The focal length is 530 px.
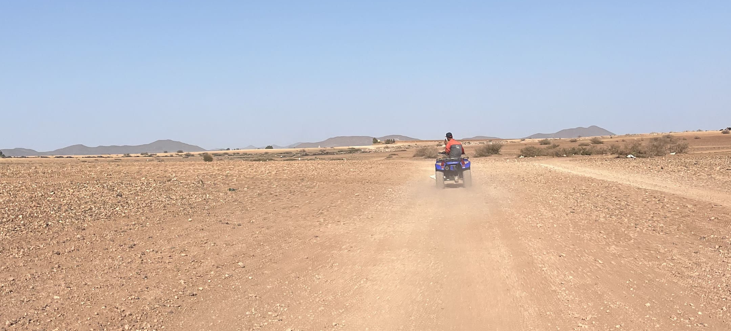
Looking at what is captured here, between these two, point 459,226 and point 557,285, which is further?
point 459,226

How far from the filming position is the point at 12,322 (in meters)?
5.89

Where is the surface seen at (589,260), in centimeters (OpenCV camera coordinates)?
(350, 148, 825)

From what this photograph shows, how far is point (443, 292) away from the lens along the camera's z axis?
6.84 m

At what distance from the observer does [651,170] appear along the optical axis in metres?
23.5

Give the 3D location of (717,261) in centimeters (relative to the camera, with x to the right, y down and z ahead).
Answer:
(536, 147, 802)

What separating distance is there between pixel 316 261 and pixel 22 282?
4.12m

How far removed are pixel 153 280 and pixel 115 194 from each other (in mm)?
7976

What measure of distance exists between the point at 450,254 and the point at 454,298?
2.06 meters

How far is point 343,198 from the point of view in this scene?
1607cm

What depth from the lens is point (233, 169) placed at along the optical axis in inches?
1055

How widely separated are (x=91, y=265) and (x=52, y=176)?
41.4ft

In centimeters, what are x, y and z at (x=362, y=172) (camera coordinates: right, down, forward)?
(-14, 37, 2609)

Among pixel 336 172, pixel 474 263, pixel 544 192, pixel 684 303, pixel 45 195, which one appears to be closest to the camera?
pixel 684 303

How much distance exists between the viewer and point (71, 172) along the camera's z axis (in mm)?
20722

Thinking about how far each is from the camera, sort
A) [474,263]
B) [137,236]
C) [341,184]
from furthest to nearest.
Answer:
1. [341,184]
2. [137,236]
3. [474,263]

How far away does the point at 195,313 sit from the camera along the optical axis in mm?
6449

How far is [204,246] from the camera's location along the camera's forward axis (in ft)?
31.6

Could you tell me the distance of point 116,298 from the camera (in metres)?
6.81

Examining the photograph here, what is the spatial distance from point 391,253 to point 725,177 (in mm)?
15750

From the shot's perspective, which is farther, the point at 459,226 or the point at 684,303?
the point at 459,226

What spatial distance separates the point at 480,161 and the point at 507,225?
27961 mm

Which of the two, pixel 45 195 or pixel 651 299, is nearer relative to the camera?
pixel 651 299
